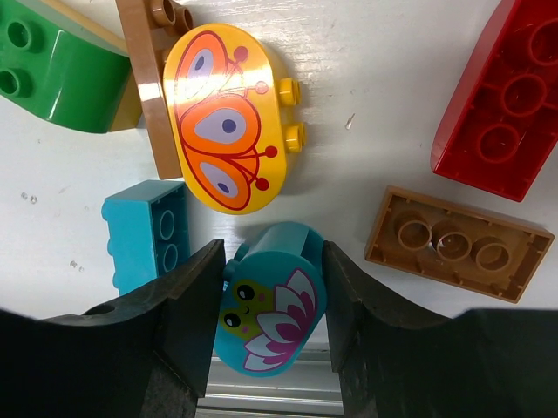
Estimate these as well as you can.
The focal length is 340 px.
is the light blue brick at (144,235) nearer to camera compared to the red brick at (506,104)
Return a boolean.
false
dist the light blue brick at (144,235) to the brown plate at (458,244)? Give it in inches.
4.9 inches
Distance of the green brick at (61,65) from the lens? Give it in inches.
4.4 inches
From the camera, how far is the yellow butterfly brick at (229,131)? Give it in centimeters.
11.5 centimeters
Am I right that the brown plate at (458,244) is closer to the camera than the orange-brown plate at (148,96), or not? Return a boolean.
false
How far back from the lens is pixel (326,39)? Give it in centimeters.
13.0 centimeters
